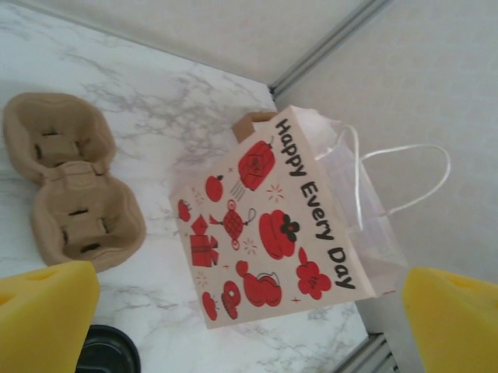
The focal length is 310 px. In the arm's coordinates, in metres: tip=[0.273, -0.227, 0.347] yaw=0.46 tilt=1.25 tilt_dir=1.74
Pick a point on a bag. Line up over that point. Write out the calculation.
Bag: pixel (285, 231)
Spot straight below the gripper: (32, 360)
Offset right in the picture ≈ 0.166 m
Offset up in the picture ≈ 0.126 m
Picture right, in the arm's axes = (cos(yaw), sin(yaw)) = (cos(0.46), sin(0.46)) = (0.896, 0.444)
Picture up, in the arm's axes = (-sin(yaw), cos(yaw)) = (-0.444, 0.896)
Move = offset right × picture right + offset up × picture up = 0.166 × (0.896, 0.444) + 0.126 × (-0.444, 0.896) = (0.093, 0.187) m
New position = tip + move = (0.273, -0.227) + (0.093, 0.187) = (0.366, -0.040) m
Length of the move = √(0.093² + 0.187²) = 0.209 m
Lined up before the move (within 0.02 m)? 0.209 ≥ 0.02, so no
